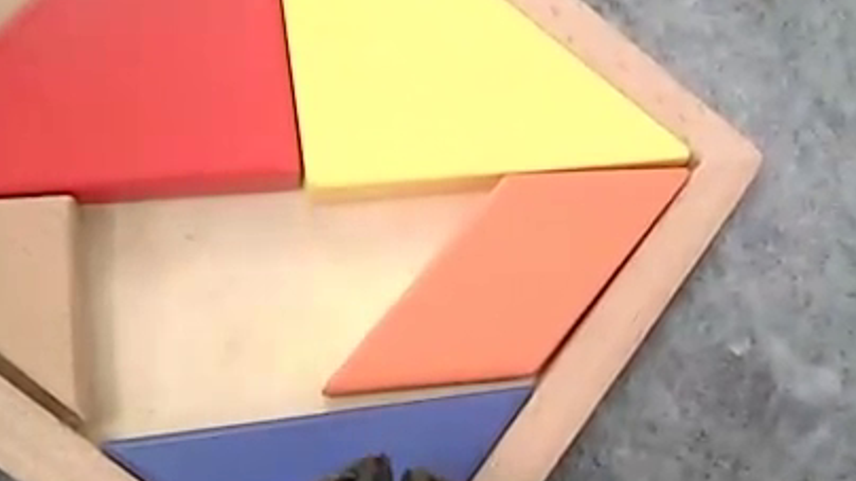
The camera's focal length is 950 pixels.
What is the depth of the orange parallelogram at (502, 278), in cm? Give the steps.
Real size: about 2.5 cm
Edge pixels: (454, 237), (568, 334)
Apparent size = sqrt((568 - 454)^2 + (334 - 237)^2) = 150 px
Depth = focal length * real size / apparent size = 950 * 2.5 / 150 = 15.8 cm
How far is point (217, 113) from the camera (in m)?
0.154
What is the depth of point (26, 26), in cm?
15.0
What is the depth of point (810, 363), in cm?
18.2
